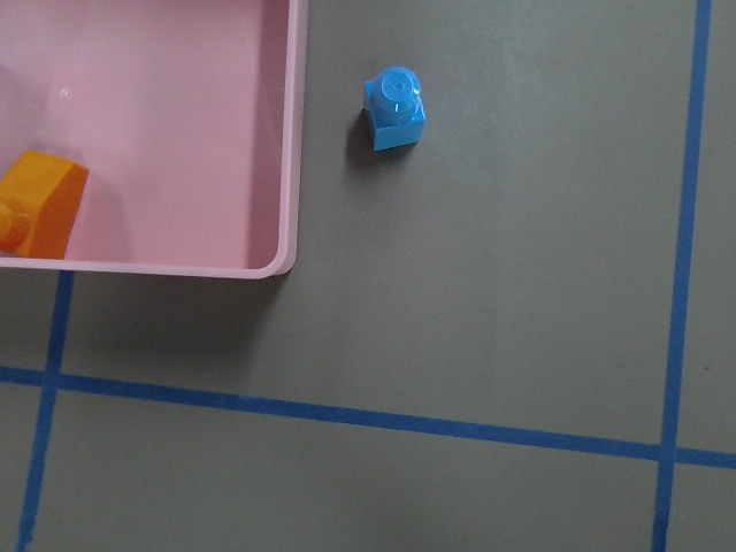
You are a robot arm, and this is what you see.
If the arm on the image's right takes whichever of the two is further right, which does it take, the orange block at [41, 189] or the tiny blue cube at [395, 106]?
the tiny blue cube
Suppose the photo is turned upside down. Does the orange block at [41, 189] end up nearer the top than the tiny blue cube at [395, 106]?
yes
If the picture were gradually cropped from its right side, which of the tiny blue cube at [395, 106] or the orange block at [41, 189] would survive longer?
the orange block
